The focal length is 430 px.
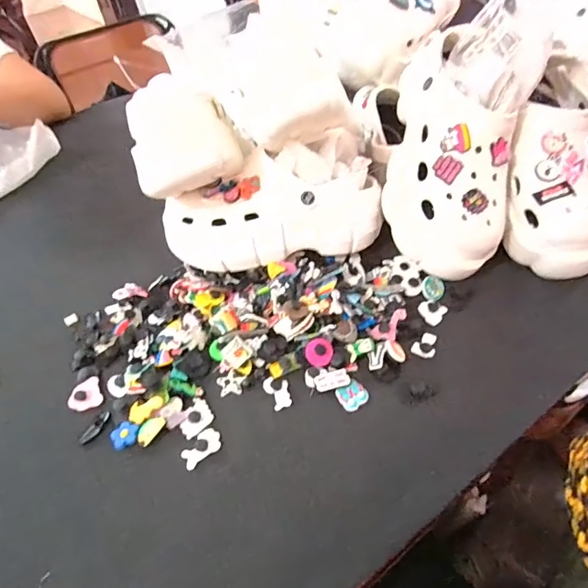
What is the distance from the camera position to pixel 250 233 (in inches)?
18.45

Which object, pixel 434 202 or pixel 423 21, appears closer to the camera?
pixel 434 202

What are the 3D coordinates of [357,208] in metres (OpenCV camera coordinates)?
(0.071, -0.097, 0.485)

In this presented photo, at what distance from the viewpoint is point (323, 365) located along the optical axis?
0.41m

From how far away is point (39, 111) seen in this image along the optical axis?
85.8cm

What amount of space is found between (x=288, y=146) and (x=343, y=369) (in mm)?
235

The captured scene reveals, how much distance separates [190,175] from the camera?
418 mm

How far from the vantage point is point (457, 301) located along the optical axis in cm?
44.9

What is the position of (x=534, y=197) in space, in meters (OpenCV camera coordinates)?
(0.242, -0.096, 0.429)

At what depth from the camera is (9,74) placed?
0.89 metres

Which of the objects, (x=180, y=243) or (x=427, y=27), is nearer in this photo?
(x=180, y=243)

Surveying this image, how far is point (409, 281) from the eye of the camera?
46.5cm

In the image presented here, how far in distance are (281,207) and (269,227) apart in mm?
25

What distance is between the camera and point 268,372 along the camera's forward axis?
415mm

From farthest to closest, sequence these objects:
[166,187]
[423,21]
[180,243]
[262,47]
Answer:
1. [262,47]
2. [423,21]
3. [180,243]
4. [166,187]

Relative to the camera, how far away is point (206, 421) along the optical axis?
0.39 meters

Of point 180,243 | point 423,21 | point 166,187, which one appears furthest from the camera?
point 423,21

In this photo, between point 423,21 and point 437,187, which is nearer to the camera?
point 437,187

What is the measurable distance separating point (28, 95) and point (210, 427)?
0.84 metres

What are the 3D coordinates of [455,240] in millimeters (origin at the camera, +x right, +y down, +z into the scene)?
(163, -54, 432)

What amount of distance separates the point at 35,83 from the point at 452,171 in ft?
2.91

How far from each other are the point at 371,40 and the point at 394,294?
15.56 inches

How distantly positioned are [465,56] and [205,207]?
31.5 cm
